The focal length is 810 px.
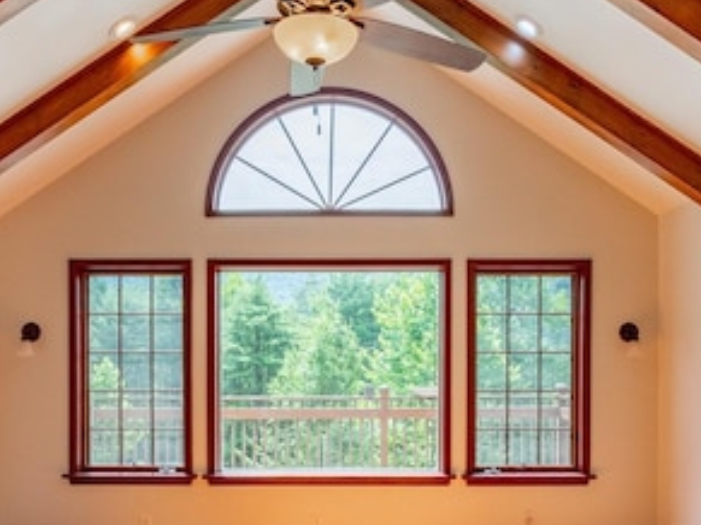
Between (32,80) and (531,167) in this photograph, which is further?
(531,167)

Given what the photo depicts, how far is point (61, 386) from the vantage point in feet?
18.3

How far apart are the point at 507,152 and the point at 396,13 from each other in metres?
1.24

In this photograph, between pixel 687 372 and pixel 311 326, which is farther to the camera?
pixel 311 326

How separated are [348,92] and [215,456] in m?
2.72

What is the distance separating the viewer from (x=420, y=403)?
7.02 meters

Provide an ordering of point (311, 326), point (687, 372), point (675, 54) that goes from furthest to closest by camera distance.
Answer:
point (311, 326), point (687, 372), point (675, 54)

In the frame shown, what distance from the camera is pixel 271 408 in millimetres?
6631

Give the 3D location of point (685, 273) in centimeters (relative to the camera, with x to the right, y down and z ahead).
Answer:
(220, 8, 534)

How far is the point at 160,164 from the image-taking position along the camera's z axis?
18.7 feet

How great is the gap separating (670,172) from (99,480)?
420 centimetres

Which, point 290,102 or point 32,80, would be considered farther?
point 290,102

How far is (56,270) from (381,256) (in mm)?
2263

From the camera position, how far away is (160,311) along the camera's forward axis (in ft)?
18.7

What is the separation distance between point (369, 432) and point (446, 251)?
179cm

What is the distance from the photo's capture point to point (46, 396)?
5.57 meters

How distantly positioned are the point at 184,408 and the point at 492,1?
328cm

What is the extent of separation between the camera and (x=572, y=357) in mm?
5726

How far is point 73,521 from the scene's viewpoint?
216 inches

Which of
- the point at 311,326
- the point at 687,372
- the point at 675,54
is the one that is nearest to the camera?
the point at 675,54

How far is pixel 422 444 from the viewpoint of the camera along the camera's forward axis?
6564 mm

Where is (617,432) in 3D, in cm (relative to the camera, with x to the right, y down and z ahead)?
(187, 120, 560)

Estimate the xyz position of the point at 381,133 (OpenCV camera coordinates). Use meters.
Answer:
(0.22, -0.91, 5.88)
